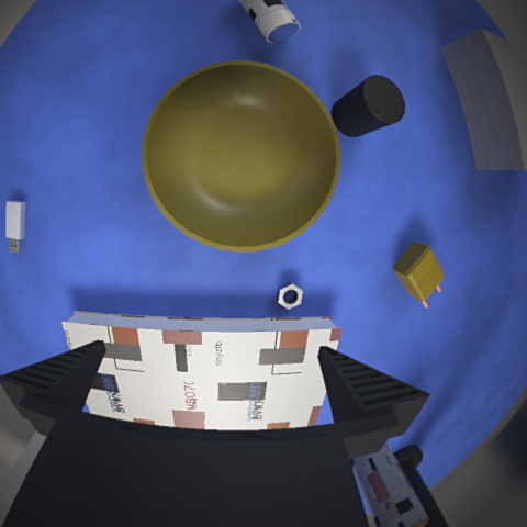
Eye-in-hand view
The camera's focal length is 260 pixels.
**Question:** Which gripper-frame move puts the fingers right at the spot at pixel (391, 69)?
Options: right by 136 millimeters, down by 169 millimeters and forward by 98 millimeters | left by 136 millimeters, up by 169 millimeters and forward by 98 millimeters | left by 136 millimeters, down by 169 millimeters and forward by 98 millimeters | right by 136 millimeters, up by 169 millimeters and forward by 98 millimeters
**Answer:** right by 136 millimeters, up by 169 millimeters and forward by 98 millimeters

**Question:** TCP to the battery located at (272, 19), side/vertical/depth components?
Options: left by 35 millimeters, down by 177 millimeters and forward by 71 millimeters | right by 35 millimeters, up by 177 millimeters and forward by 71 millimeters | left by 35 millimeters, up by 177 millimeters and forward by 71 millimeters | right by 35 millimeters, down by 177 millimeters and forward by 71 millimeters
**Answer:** right by 35 millimeters, up by 177 millimeters and forward by 71 millimeters

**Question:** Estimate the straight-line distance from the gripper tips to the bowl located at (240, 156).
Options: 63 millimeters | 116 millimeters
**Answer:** 116 millimeters

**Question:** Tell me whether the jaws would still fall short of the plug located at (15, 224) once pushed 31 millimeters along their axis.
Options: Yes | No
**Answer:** Yes

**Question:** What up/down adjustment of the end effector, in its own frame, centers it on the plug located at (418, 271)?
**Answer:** up by 13 millimeters

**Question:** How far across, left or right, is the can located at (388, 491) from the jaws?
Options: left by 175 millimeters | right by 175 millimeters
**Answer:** right by 175 millimeters

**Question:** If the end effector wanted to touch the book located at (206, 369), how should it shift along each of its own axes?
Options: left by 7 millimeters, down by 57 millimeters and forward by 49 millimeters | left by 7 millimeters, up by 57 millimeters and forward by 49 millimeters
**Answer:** left by 7 millimeters, down by 57 millimeters and forward by 49 millimeters

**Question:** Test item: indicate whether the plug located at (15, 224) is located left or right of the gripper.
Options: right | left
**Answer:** left

